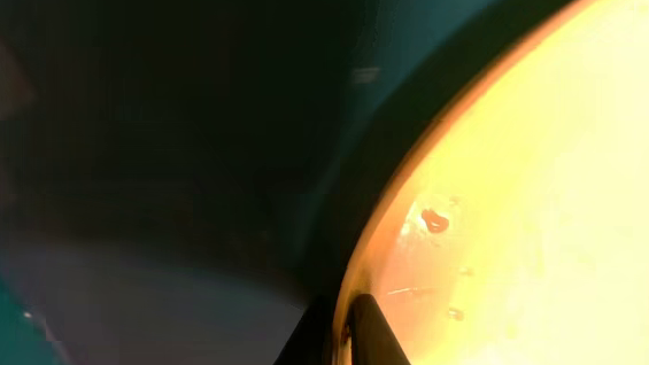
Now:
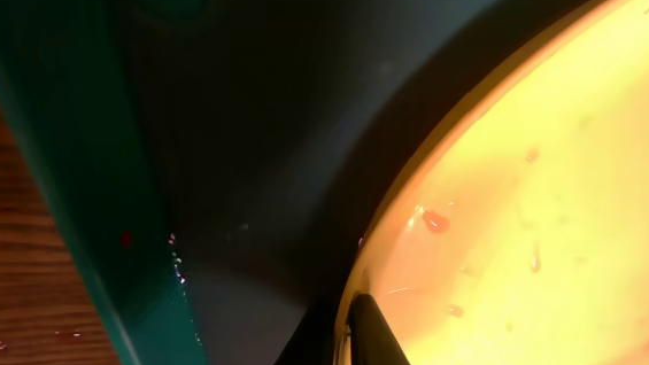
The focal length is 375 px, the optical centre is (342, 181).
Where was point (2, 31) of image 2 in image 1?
out of view
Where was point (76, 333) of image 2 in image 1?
out of view
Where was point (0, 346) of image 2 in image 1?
out of view
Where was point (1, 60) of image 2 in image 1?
out of view
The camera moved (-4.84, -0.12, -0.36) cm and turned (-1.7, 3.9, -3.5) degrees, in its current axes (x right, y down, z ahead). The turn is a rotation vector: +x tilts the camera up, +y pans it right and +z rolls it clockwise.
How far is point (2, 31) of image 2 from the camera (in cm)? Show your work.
Same point in image 1: out of view, so can't triangulate
Depth ≈ 6.0 cm
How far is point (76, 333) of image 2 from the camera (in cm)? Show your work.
Same point in image 1: out of view, so can't triangulate
Depth ≈ 10.1 cm
